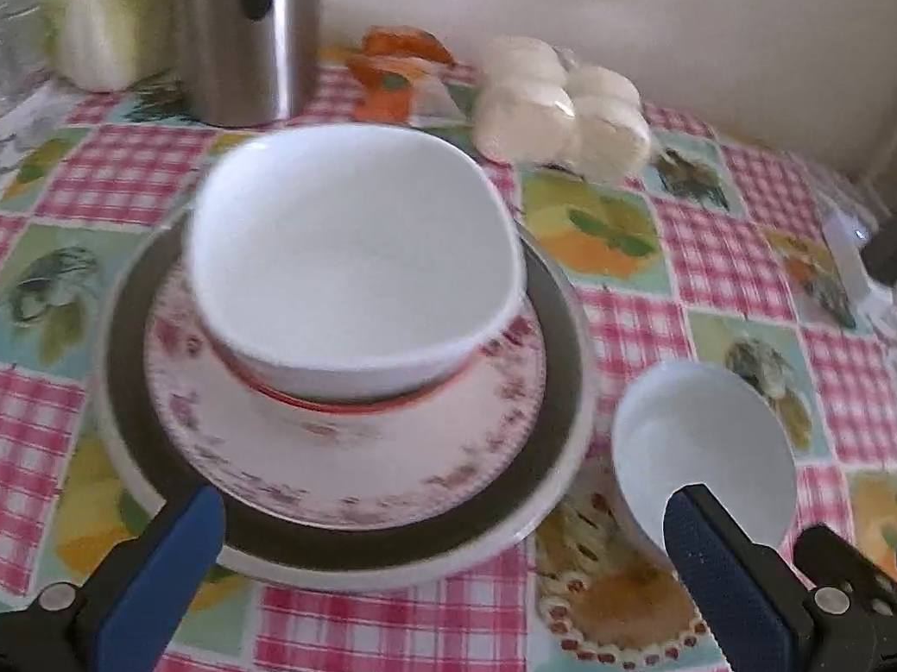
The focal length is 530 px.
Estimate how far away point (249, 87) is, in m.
0.37
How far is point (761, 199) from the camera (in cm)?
46.9
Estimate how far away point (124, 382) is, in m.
0.19
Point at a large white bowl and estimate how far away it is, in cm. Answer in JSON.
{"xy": [351, 256], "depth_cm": 23.5}
